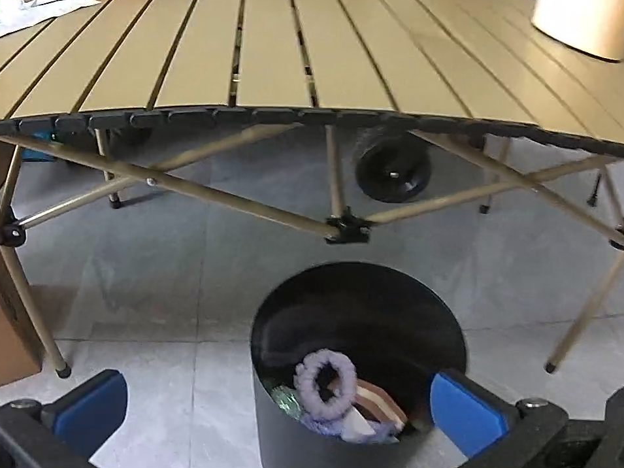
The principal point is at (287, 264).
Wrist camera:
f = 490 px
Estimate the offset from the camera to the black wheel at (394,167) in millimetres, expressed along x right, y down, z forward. (234, -179, 975)
